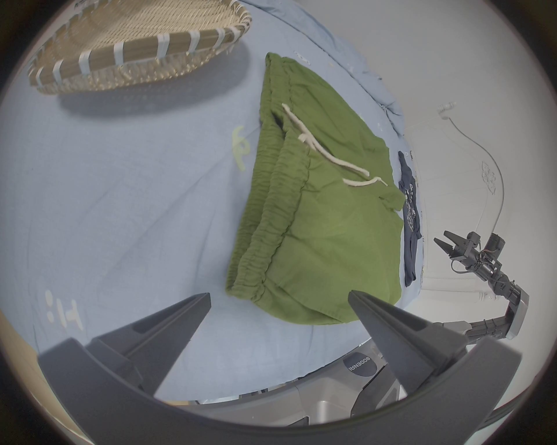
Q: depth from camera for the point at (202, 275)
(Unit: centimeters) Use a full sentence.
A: From where the picture was taken, the point at (202, 275) is about 11.4 cm away.
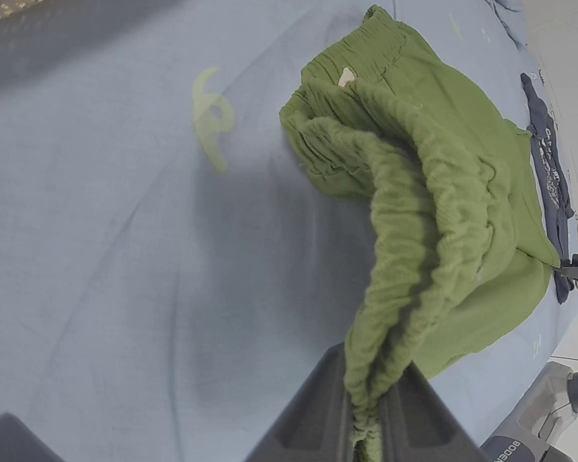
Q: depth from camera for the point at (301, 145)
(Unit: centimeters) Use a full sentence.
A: From where the picture was taken, the point at (301, 145) is about 12.8 cm away.
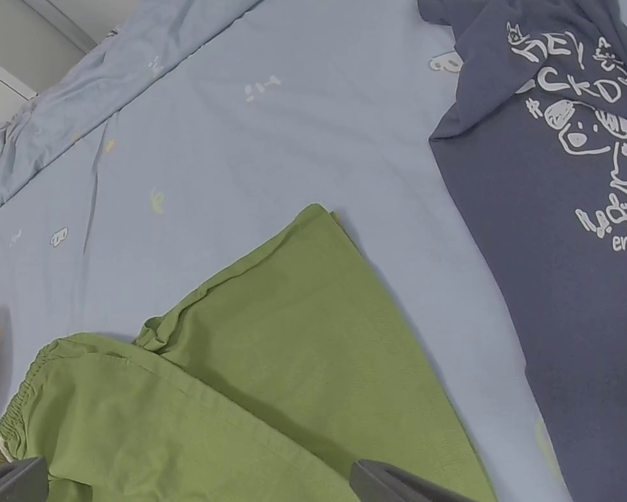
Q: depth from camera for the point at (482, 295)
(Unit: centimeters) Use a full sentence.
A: From where the picture was taken, the point at (482, 295) is about 23.5 cm away.
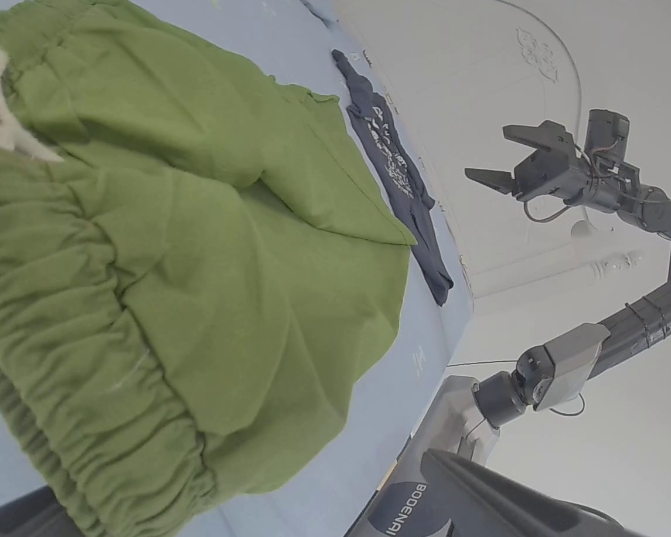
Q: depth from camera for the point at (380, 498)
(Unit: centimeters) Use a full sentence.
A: From where the picture was taken, the point at (380, 498) is about 24.0 cm away.
